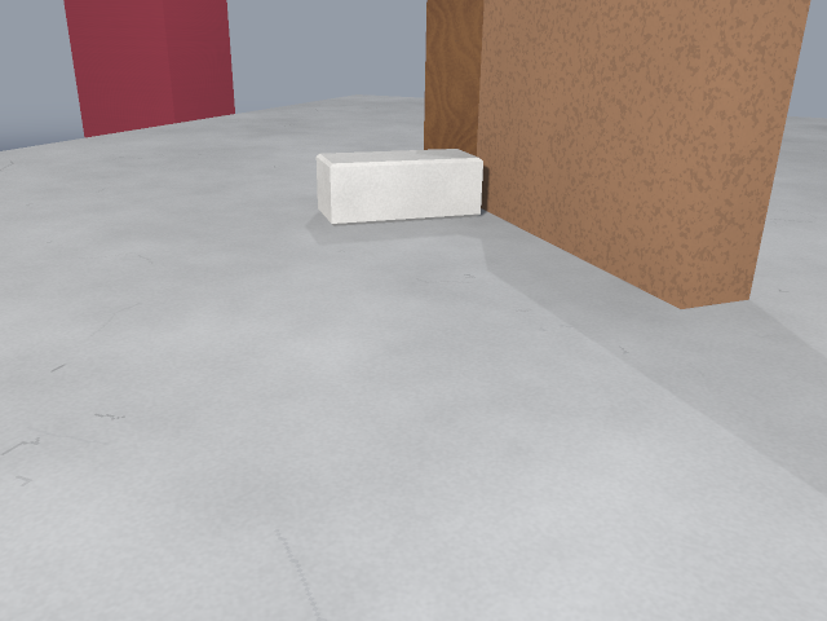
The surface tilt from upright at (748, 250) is 0°.
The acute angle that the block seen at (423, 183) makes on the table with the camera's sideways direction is 19°.
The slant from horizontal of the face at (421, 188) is 90°.
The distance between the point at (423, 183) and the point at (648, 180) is 8.7 cm.
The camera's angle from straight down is 68°.
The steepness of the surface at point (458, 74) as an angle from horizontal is 90°.
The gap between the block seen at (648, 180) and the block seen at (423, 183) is 0.6 cm.
